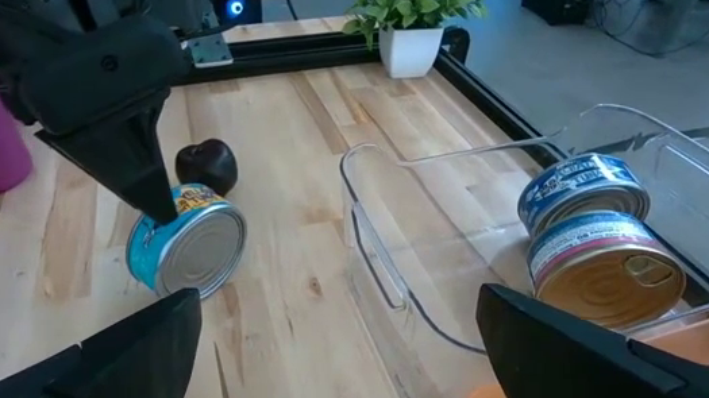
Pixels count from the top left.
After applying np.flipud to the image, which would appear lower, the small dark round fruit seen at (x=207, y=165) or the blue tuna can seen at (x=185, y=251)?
the small dark round fruit

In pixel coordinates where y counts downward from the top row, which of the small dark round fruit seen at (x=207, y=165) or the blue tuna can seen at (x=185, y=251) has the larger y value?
the blue tuna can

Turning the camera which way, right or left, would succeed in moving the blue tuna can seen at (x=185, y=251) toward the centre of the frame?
left

